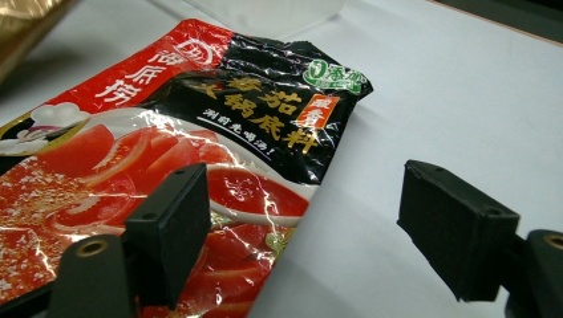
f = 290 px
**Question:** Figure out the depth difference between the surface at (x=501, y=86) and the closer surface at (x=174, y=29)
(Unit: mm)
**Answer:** Approximately 56 millimeters.

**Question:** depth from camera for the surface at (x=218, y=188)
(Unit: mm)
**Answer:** Approximately 122 millimeters.

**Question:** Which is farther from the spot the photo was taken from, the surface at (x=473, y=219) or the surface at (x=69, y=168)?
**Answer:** The surface at (x=69, y=168).

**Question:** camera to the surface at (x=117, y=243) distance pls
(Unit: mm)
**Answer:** Approximately 63 millimeters.

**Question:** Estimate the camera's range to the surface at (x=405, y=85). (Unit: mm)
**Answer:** Approximately 245 millimeters.

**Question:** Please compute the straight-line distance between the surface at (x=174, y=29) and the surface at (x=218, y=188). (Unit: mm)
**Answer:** Approximately 142 millimeters.

